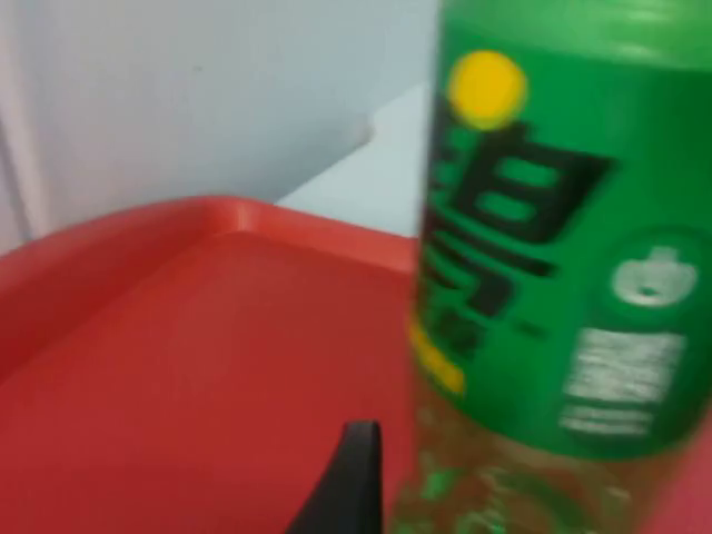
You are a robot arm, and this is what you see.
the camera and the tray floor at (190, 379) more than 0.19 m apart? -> Yes.
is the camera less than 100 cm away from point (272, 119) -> Yes.
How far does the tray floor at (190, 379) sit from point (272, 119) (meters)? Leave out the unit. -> 0.205
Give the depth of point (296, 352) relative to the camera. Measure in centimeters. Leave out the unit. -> 28.2
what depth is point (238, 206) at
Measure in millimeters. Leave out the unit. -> 352
